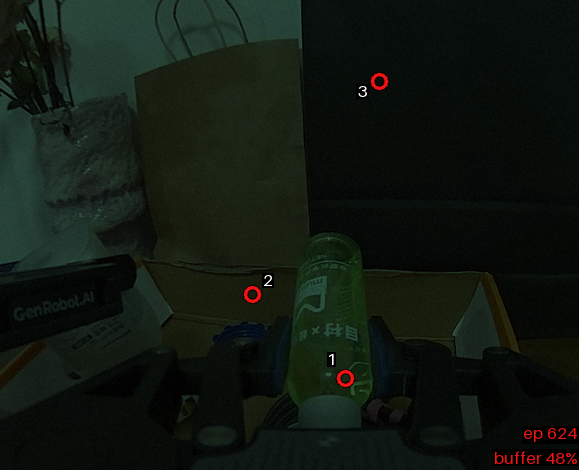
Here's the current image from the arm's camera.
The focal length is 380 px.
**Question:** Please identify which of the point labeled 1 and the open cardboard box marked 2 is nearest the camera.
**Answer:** The point labeled 1.

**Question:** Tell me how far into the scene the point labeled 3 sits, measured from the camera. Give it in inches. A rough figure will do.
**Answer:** 10 inches.

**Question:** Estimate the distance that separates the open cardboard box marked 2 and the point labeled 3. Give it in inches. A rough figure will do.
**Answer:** 8 inches.

